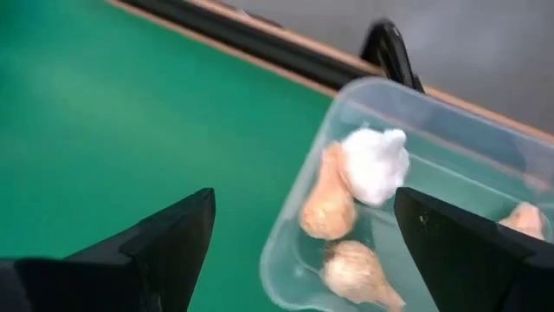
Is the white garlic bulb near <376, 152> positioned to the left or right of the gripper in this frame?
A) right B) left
A
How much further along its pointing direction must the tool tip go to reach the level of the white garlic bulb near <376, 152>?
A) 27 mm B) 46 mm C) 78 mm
C
